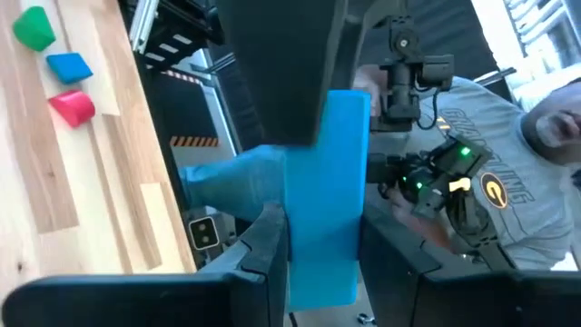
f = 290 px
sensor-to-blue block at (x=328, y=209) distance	8.9 centimetres.
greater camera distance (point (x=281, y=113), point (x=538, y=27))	Point (x=538, y=27).
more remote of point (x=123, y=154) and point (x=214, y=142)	Point (x=214, y=142).
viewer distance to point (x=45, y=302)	3.6 centimetres.
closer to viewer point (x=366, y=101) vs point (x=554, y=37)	Point (x=366, y=101).
